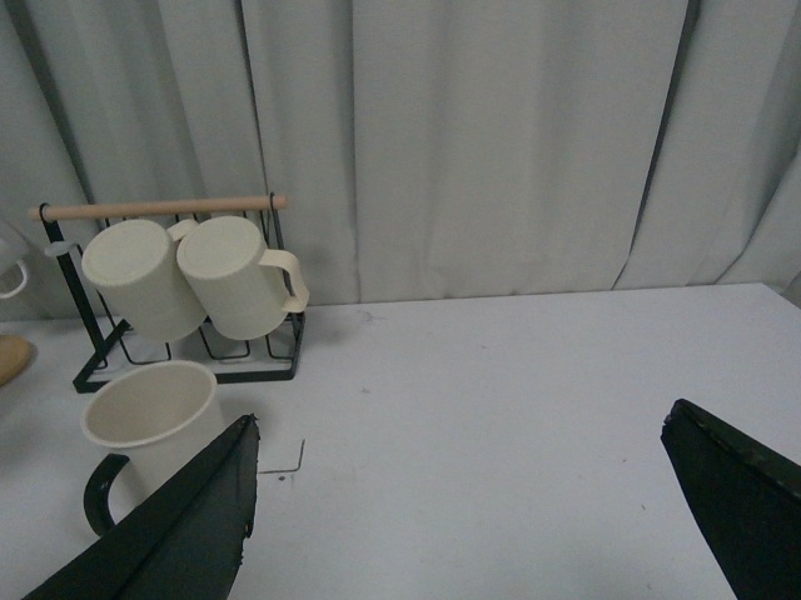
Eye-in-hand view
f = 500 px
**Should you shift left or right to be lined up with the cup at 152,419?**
With respect to the fingers, the cup at 152,419 is located on the left.

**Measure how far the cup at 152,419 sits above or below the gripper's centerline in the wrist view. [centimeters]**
The vertical component of the cup at 152,419's offset from the gripper axis, in the wrist image, is 22.1 centimeters down.

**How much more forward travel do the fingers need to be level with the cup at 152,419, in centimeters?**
The fingertips would draw even with the cup at 152,419 after a forward move of 23.5 centimeters.

